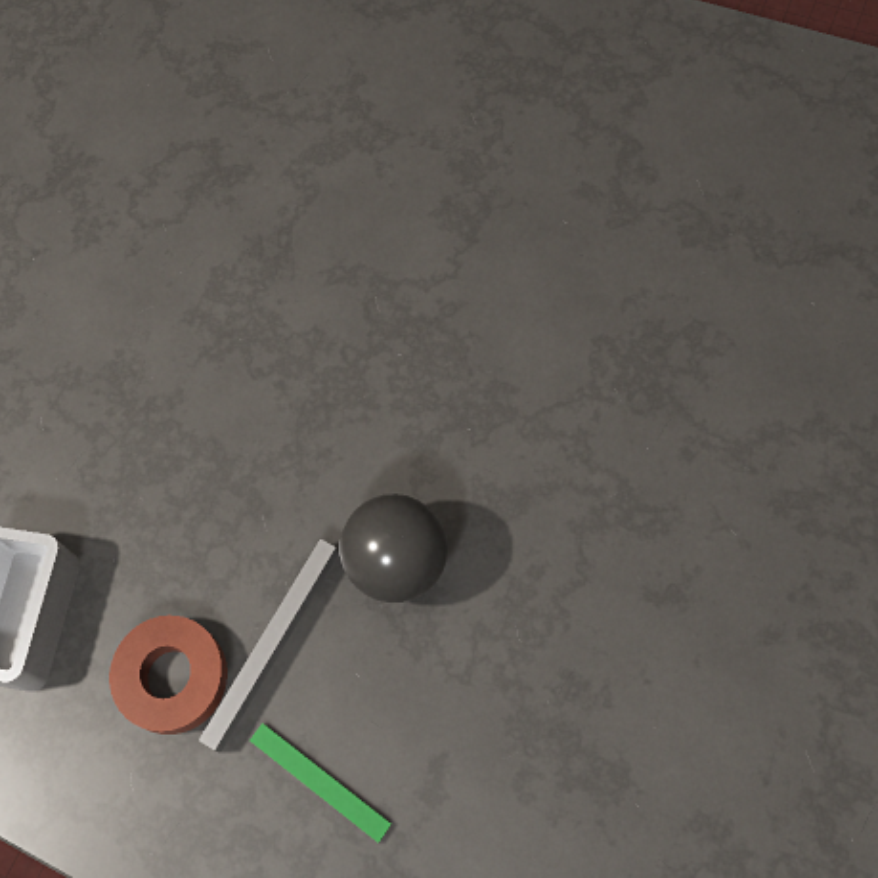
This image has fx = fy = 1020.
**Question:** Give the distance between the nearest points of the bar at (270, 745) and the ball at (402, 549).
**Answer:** approximately 10.0 cm

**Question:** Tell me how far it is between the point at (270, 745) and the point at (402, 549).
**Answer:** approximately 14.6 cm

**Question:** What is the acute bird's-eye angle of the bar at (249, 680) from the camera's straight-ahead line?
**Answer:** approximately 30 degrees

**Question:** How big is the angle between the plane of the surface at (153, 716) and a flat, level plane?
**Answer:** approximately 0 degrees

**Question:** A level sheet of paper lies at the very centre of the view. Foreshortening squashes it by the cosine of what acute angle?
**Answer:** approximately 22 degrees

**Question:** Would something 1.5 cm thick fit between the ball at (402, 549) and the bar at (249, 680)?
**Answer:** no

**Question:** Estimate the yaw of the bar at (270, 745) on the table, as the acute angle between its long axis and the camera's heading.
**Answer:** approximately 54 degrees

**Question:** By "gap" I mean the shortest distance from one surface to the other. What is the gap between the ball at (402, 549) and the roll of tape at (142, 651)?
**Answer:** approximately 9.2 cm

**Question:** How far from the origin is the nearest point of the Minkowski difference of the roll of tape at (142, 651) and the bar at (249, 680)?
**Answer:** approximately 0.5 cm

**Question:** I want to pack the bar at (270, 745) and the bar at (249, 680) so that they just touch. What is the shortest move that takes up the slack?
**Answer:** approximately 1.2 cm

